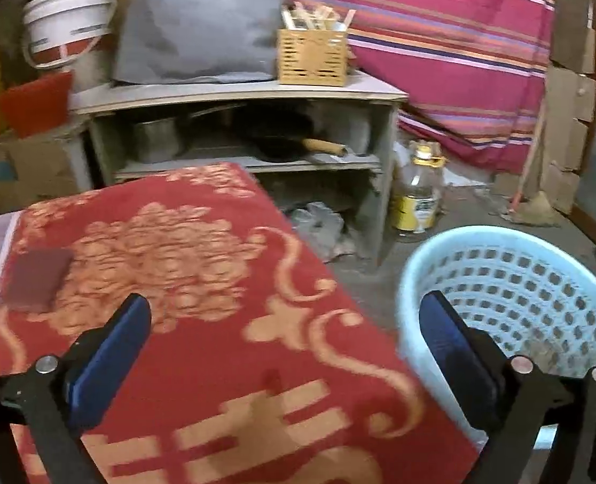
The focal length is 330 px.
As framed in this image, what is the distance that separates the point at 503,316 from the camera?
1.181 feet

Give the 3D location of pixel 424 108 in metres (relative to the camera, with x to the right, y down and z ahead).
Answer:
(0.477, -0.486, 1.092)

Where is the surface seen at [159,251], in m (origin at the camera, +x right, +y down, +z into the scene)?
(-0.139, 0.011, 0.314)

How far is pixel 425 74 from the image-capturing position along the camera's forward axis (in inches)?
39.56

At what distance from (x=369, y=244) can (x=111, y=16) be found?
3.502 feet

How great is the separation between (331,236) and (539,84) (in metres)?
1.238

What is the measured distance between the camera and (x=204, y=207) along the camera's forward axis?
377mm

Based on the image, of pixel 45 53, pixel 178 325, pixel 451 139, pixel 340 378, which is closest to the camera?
pixel 340 378

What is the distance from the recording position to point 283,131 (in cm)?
80.3

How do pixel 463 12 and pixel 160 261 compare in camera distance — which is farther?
pixel 463 12

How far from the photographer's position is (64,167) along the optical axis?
561mm

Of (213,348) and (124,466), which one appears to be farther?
(213,348)

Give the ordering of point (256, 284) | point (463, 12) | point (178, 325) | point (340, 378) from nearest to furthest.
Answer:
point (340, 378) < point (178, 325) < point (256, 284) < point (463, 12)

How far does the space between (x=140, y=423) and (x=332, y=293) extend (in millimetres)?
180

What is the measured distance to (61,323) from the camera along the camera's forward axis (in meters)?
0.229

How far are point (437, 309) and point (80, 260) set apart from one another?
1.104 ft

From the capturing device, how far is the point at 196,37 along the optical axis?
650 mm

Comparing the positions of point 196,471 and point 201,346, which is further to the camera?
point 201,346

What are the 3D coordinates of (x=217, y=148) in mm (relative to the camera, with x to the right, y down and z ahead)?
(-226, -261, 883)

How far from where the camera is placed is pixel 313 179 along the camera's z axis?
3.557 ft

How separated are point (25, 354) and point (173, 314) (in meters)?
0.143

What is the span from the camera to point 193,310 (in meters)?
0.257

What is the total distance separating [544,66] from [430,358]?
1615 mm
